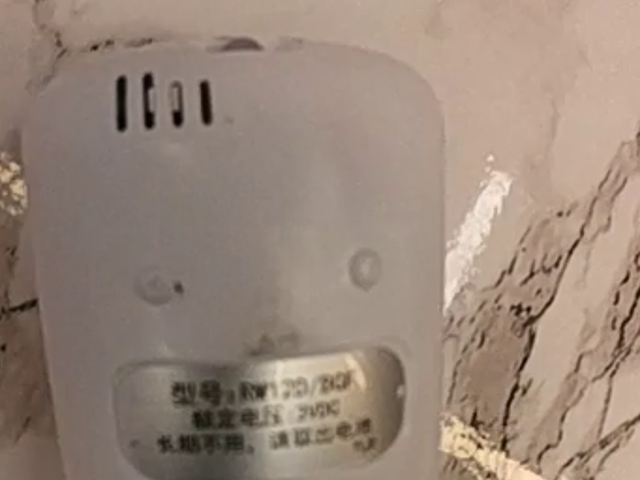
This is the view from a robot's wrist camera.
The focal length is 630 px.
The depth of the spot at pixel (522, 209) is eleven centimetres.
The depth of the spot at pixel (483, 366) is ten centimetres.
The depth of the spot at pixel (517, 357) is eleven centimetres.
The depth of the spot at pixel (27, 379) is nine centimetres.
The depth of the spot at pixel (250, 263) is five centimetres.
